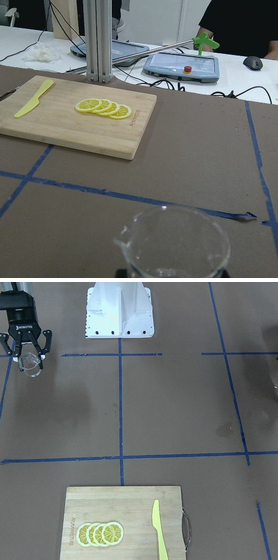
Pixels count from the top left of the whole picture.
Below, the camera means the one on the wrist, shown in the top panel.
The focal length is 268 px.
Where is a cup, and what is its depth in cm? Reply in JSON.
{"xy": [174, 248], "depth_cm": 19.1}
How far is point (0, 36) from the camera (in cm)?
129.8
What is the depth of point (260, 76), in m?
1.13
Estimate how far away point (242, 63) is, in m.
1.23
